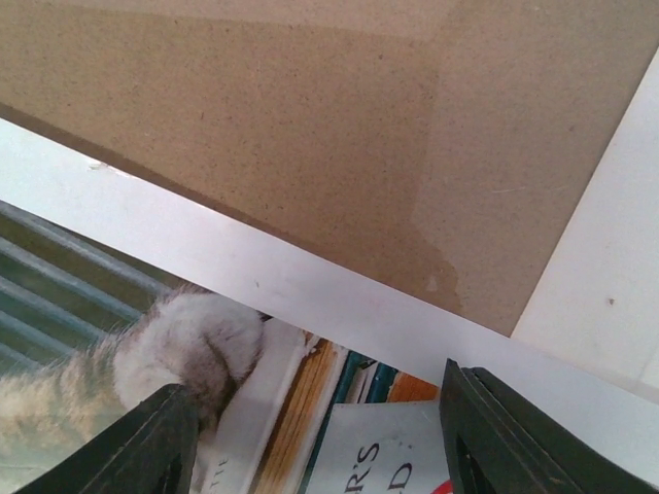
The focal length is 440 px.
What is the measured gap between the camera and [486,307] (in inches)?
3.88

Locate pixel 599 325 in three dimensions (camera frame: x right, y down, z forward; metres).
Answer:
(0.059, 0.017, 0.099)

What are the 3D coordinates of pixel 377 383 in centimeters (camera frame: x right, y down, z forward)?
(1.0, 3.0, 9.8)

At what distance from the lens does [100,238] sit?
9.1cm

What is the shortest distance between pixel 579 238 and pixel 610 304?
0.053 feet

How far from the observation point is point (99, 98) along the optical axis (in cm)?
9.1

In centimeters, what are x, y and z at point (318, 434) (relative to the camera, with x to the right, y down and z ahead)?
(-0.3, 4.2, 9.8)

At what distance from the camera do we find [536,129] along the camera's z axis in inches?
3.78

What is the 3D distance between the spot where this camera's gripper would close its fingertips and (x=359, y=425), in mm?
11

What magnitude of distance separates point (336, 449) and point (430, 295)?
4.0 cm

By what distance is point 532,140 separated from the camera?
96mm

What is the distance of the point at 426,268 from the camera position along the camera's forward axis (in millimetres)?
97

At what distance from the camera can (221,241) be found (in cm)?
9.3

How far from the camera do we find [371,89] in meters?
0.094

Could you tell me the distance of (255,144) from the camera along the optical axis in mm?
93

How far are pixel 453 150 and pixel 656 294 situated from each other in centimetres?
5.5

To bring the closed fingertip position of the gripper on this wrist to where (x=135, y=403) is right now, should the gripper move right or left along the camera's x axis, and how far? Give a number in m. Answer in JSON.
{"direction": "left", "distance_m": 0.040}

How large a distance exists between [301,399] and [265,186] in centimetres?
4.7

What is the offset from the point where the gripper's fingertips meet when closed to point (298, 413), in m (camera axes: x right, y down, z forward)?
(-0.004, 0.002, 0.002)

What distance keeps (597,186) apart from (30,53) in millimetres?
124
